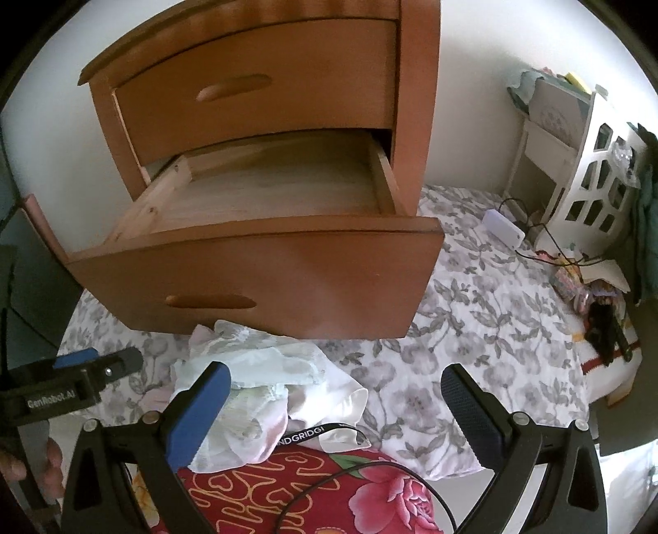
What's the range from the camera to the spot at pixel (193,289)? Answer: 0.196 m
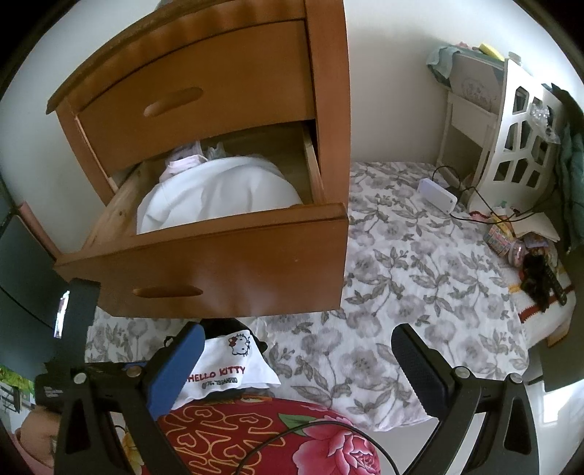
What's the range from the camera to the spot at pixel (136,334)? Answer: 0.386 m
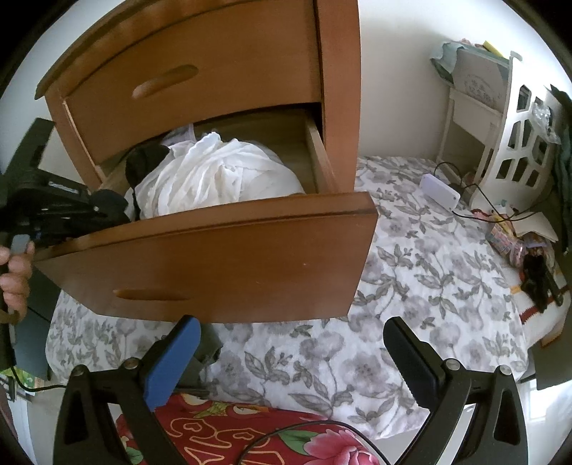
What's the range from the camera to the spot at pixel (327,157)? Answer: 0.201 m
